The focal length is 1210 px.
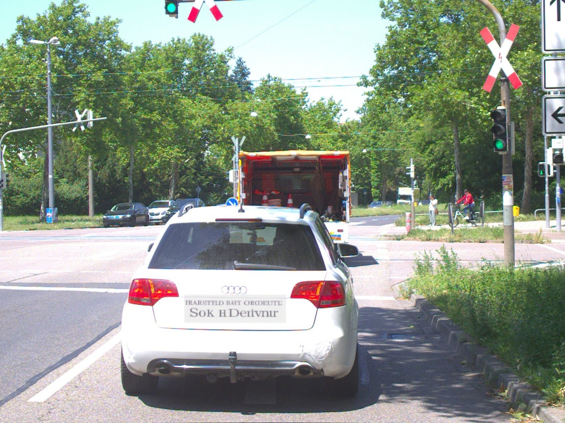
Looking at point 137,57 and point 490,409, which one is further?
point 137,57

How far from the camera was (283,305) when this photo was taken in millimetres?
8020

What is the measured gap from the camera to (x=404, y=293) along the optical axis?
19076 millimetres

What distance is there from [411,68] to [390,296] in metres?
51.2

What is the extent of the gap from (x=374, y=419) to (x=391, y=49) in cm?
6103

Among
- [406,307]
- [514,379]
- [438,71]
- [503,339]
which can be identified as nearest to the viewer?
[514,379]

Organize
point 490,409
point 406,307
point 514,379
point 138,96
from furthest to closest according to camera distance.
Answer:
point 138,96 > point 406,307 > point 514,379 > point 490,409

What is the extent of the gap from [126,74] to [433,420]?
70.1 metres

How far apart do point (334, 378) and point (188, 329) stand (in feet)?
3.35

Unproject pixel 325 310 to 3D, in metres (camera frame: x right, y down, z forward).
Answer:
(0.29, 0.66, 8.04)

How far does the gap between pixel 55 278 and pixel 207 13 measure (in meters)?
6.83

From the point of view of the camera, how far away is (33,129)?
6495 centimetres

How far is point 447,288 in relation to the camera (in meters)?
17.2

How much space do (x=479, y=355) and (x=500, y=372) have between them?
0.95 m

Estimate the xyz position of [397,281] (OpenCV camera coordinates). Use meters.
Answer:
(2.01, 1.21, 21.14)

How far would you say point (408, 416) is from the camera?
852 cm

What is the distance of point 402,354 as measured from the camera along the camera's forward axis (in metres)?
11.8

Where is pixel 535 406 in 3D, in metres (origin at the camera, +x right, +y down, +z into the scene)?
(1.75, 1.35, 8.44)

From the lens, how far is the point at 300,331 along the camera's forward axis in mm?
8047

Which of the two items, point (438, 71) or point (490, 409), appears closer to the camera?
point (490, 409)

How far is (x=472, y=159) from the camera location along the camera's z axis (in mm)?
71379

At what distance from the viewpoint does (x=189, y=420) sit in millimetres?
8070
